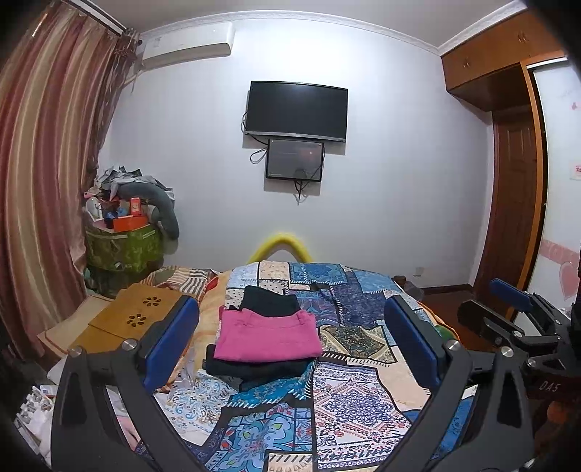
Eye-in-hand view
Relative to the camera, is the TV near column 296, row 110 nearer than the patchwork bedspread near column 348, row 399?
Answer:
no
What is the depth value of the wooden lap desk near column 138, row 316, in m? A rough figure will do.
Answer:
approximately 0.63 m
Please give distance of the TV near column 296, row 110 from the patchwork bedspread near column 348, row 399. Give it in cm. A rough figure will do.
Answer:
approximately 164 cm
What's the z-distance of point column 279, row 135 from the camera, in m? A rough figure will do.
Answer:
approximately 1.49 m
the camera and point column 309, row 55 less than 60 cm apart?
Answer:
no
